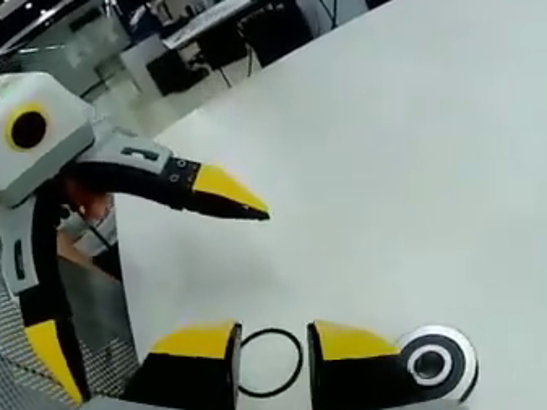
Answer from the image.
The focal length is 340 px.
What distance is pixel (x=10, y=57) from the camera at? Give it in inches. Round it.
149 in
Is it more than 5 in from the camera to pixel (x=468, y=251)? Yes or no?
Yes
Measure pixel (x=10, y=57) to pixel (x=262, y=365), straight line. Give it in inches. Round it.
231 in
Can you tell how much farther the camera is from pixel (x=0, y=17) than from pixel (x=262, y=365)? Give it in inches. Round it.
122 in
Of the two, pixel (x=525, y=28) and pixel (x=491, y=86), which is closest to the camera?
Pixel (x=491, y=86)
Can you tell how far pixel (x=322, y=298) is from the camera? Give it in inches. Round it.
8 in
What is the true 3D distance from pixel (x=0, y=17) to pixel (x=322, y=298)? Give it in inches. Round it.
226 in
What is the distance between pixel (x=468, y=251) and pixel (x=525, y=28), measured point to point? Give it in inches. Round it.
14 in
